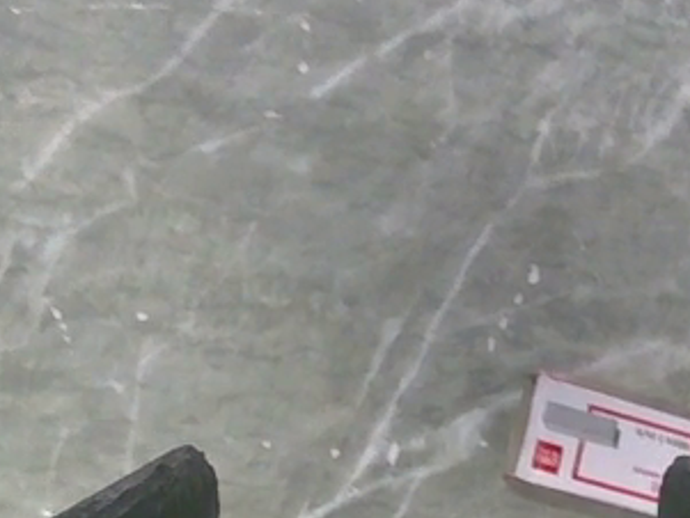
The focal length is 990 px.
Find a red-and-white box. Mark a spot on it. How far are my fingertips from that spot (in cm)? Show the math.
Where the fingertips would meet: pixel (433, 471), depth ≈ 14.9 cm
Red-and-white box: pixel (601, 445), depth ≈ 34.5 cm
Ahead = object depth - fingertip depth = 34.5 - 14.9 = 19.6 cm
Right of the fingertips ≈ 5.0 cm
Down from the fingertips ≈ 1.4 cm
Straight-line distance = √(ahead² + right² + down²) = √(19.6² + 5.0² + 1.4²) = 20.3 cm
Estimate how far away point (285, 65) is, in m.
0.353
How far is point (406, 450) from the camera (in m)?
0.345
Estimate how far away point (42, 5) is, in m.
0.336
